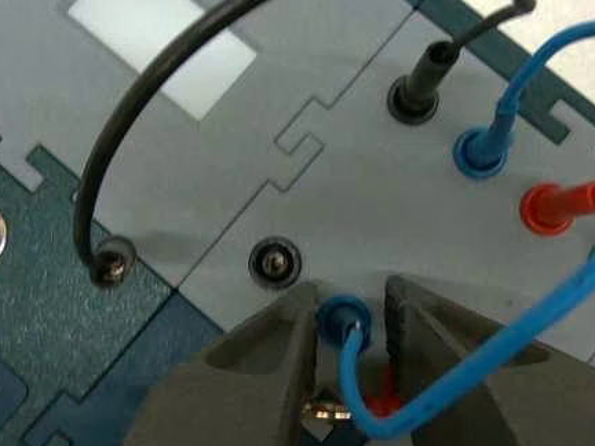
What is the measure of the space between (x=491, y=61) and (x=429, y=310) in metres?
0.077

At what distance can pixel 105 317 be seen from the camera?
0.498ft

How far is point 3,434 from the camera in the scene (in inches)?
5.92

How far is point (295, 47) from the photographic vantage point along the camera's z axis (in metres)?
0.156

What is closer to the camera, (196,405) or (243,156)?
(196,405)

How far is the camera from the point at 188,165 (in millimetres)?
154

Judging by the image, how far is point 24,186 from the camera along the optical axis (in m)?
0.155

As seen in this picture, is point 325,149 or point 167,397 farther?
point 325,149

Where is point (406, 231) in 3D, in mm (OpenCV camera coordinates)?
(29, 2, 151)

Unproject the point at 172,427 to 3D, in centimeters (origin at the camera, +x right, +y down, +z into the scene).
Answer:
(-1.5, 2.5, 7.4)

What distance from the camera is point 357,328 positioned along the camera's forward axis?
0.142 meters

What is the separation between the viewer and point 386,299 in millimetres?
137

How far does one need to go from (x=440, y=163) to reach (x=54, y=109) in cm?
10.3

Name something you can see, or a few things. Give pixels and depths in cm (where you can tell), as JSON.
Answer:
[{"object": "blue socket", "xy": [481, 152], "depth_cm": 14.3}, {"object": "unfilled socket", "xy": [276, 262], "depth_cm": 15.1}, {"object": "red wire", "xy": [570, 204]}]

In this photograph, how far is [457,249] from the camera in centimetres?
15.1

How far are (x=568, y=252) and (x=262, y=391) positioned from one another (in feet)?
0.336

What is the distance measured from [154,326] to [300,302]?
0.162 feet
